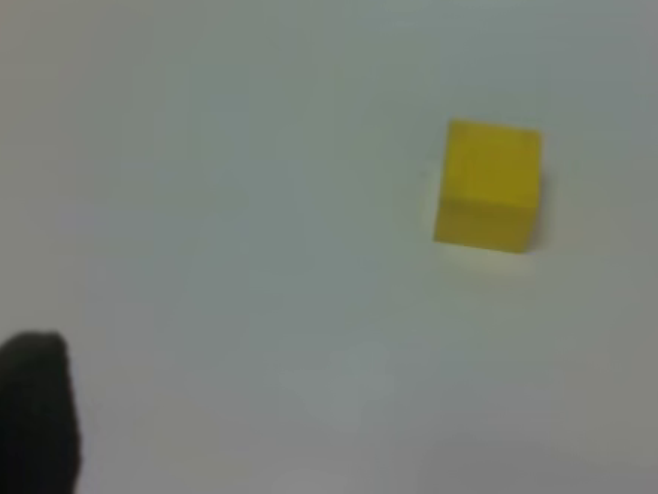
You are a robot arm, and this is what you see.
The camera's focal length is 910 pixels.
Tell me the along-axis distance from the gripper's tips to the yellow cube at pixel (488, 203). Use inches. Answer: 9.3 inches
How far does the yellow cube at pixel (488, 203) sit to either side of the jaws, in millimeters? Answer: 63 millimeters to the right
